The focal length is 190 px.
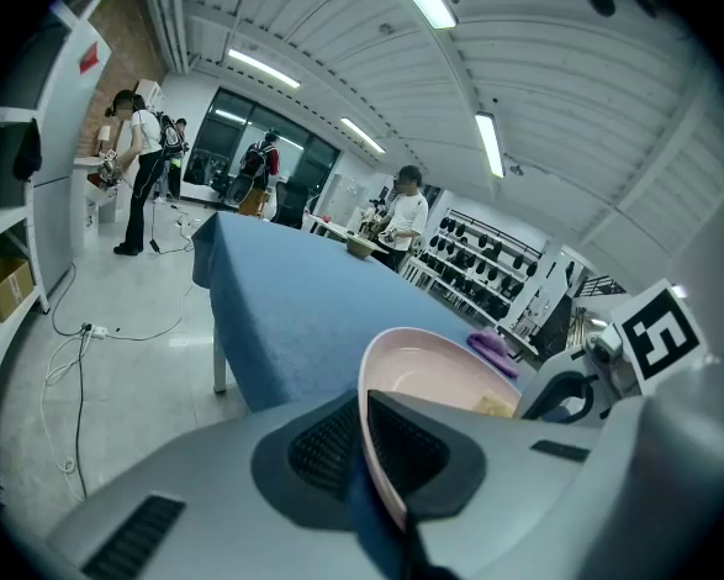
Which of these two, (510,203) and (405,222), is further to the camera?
(510,203)

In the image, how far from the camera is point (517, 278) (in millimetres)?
2513

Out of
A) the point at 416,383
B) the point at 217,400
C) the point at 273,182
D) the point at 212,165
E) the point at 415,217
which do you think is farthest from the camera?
the point at 212,165

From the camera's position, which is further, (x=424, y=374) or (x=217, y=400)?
(x=217, y=400)

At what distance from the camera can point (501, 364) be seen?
0.332 meters

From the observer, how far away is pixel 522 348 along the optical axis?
1.984 m

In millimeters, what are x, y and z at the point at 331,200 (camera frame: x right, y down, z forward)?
(-791, -2334, 4546)

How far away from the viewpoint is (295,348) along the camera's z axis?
14.7 centimetres

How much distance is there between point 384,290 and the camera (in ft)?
1.432

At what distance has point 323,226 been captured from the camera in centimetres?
173.6

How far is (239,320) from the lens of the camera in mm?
159

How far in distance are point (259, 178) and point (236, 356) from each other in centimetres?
309.4

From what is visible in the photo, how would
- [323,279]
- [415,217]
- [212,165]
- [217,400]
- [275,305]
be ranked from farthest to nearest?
[212,165]
[415,217]
[217,400]
[323,279]
[275,305]

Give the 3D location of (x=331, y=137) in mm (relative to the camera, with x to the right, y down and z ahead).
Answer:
(-751, -3844, 3910)

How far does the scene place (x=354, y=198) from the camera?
4.819m

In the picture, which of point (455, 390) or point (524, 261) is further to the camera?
point (524, 261)

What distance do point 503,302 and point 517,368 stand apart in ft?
9.720

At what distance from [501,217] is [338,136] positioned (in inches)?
172.77

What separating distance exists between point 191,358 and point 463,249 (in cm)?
378.5

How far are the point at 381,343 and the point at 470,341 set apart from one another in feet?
1.058

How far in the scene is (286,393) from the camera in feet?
0.356

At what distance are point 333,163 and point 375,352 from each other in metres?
5.708

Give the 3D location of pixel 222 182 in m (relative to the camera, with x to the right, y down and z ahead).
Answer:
(-2.956, -2.346, 3.099)
